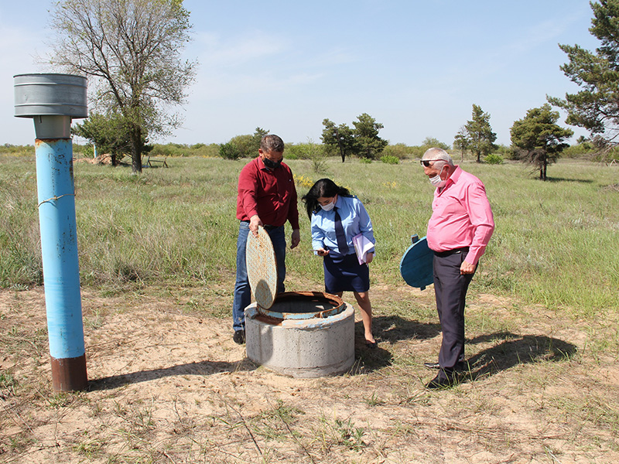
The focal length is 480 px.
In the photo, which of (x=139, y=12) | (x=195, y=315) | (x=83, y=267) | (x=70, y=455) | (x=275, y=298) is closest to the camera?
(x=70, y=455)

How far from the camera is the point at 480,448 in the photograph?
284cm

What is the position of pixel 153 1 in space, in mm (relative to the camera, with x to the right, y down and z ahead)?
(-7369, -10916, 22641)

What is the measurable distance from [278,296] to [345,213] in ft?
3.38

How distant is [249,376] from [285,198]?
1606 mm

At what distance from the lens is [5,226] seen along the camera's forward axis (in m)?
7.13

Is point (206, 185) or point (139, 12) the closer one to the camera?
point (206, 185)

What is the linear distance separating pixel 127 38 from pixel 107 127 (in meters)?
4.30

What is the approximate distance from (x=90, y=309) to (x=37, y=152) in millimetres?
2604

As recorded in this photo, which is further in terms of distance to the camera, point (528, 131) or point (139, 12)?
point (528, 131)

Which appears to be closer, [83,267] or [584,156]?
[83,267]

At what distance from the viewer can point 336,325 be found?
13.0 feet

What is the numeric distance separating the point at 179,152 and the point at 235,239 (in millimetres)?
56537

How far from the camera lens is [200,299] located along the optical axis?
234 inches

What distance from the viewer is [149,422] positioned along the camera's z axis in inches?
121

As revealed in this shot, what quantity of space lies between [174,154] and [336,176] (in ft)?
133

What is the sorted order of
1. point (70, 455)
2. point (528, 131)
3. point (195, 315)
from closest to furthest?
point (70, 455)
point (195, 315)
point (528, 131)

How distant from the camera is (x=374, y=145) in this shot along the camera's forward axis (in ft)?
175

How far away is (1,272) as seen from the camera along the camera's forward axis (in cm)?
589

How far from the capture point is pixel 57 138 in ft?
10.4

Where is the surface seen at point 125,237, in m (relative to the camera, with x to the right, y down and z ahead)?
(-2.73, 0.07, 7.11)

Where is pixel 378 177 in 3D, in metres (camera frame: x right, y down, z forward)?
(3.60, -2.84, 24.92)

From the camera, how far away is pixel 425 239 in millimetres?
4191
